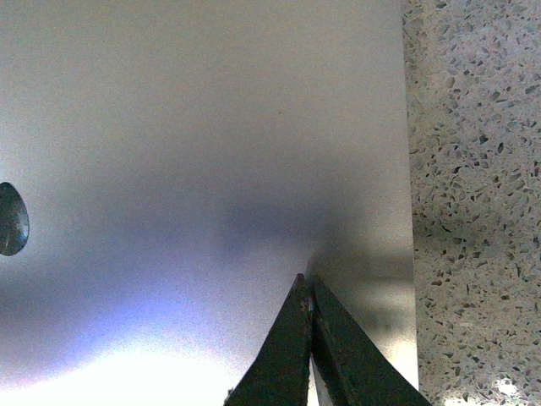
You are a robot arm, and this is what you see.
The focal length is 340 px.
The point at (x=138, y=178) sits 0.12 meters from the camera.
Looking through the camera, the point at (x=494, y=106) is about 0.11 meters away.
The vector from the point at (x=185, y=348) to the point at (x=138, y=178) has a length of 0.06 meters.
